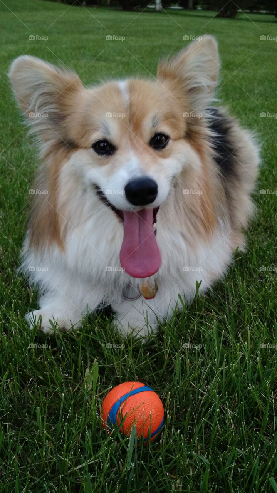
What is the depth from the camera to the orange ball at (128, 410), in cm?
51.8
